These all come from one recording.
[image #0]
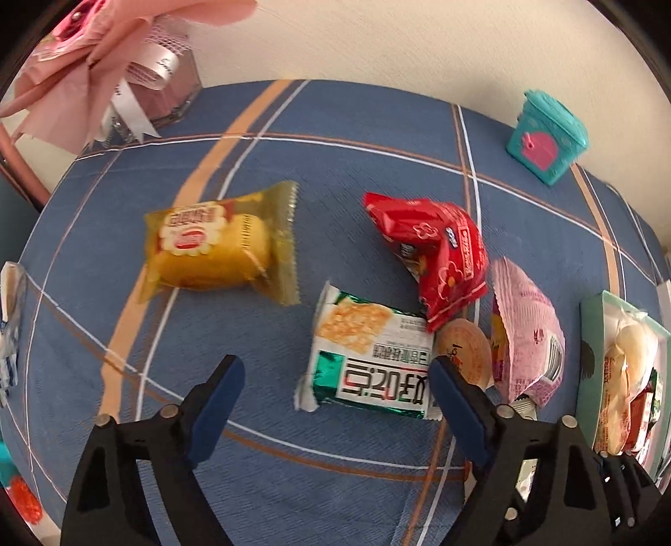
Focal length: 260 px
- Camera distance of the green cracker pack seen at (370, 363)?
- Depth: 115 millimetres.
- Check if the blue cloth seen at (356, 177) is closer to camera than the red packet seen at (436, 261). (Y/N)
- N
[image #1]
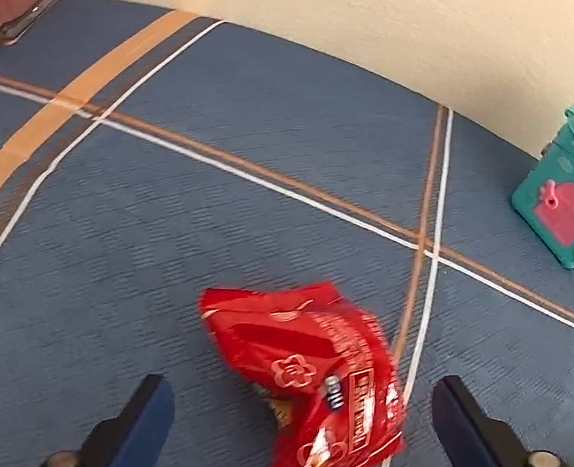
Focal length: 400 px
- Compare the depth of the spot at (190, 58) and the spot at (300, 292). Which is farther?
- That would be the spot at (190, 58).
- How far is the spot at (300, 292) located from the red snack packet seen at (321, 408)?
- Best guess: 53 millimetres.
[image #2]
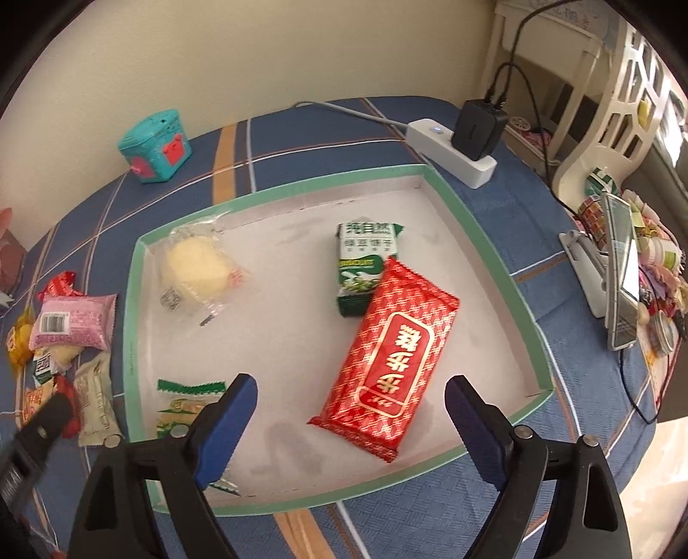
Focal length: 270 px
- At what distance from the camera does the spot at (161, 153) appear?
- It's about 232 millimetres away.
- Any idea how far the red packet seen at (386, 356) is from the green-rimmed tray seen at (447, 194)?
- Estimated: 160 millimetres.
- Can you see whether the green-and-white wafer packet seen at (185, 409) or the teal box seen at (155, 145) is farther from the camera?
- I think the teal box.
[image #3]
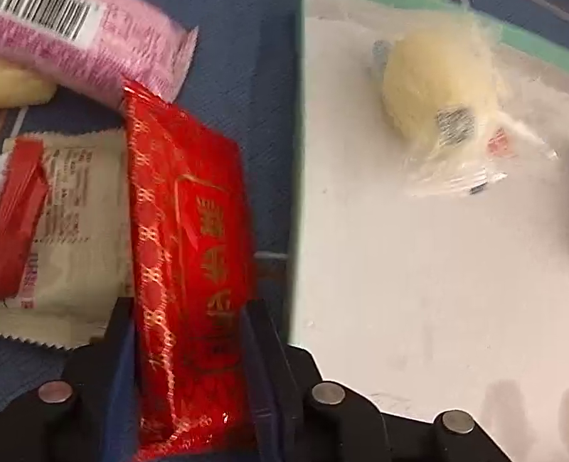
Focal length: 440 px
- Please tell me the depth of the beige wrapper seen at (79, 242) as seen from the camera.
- Estimated at 128 millimetres.
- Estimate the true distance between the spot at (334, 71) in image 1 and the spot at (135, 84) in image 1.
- Roughly 143 millimetres.
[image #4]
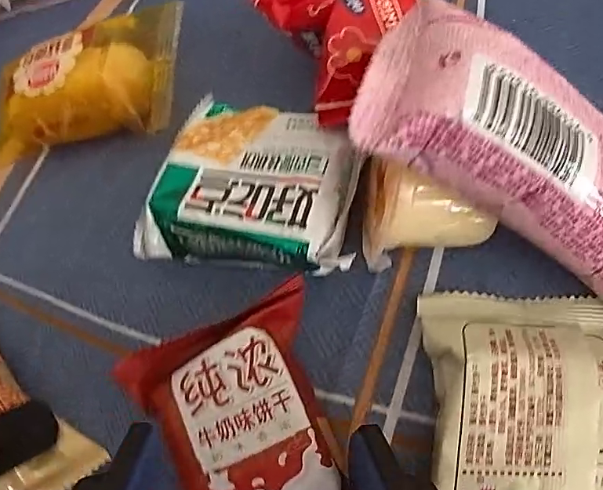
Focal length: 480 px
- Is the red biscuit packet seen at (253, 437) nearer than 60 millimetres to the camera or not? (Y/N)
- N
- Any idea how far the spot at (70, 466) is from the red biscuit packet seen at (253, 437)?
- It comes to 70 millimetres.
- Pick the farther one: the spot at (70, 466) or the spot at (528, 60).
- The spot at (70, 466).
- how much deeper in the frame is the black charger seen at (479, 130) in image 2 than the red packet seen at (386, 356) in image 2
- By about 54 millimetres.
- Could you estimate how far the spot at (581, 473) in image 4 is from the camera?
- Its depth is about 95 millimetres.
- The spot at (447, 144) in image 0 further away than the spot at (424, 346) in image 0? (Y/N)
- Y
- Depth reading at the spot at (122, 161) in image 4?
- The depth is 202 millimetres.
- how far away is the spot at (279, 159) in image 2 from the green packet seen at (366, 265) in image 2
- That's roughly 189 millimetres.
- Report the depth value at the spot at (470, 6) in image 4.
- Its depth is about 193 millimetres.
